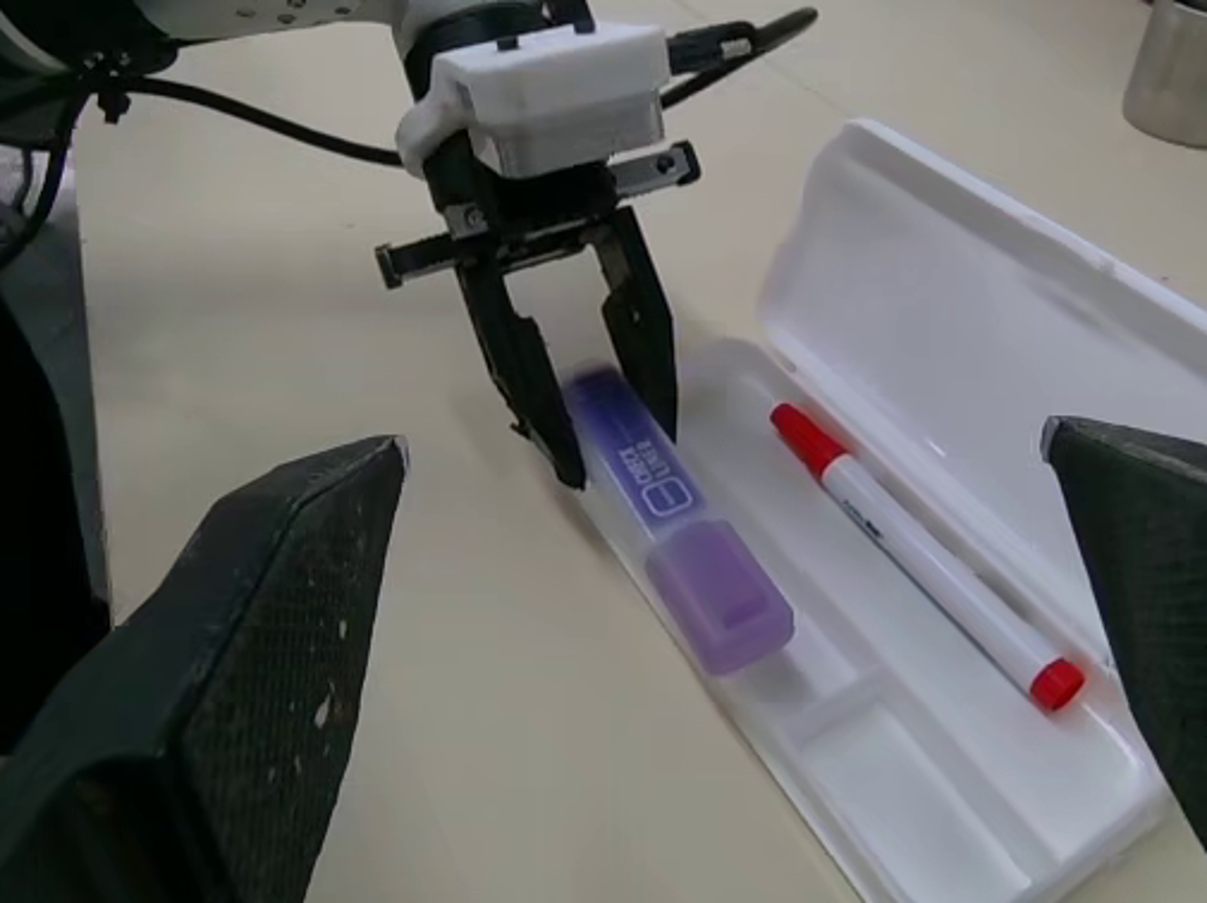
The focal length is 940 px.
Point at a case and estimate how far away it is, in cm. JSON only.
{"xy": [940, 321], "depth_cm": 29.0}
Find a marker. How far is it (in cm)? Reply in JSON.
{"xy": [1019, 650], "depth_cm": 26.1}
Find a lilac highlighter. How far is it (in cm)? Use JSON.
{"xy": [646, 502], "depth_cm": 27.5}
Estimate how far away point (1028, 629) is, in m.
0.266
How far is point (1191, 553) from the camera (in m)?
0.076
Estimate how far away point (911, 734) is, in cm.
25.0
